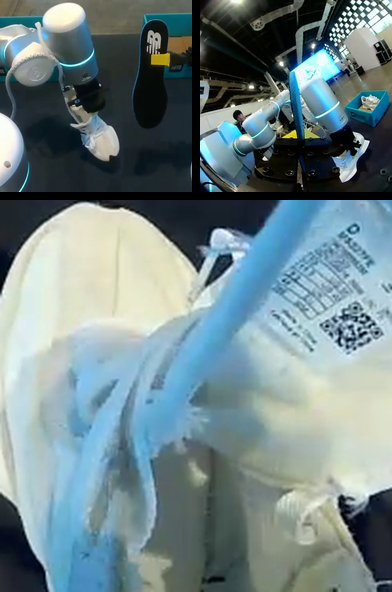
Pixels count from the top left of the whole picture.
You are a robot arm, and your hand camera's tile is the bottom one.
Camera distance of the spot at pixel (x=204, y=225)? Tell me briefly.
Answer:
About 0.281 m from the camera.
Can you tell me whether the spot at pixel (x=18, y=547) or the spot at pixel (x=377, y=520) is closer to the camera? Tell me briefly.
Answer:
Should be the spot at pixel (x=18, y=547).
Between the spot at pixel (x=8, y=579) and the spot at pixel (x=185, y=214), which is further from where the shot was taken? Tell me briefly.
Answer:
The spot at pixel (x=185, y=214), I'd say.
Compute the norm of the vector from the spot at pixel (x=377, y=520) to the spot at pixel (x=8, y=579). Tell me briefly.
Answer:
roughly 0.251 m
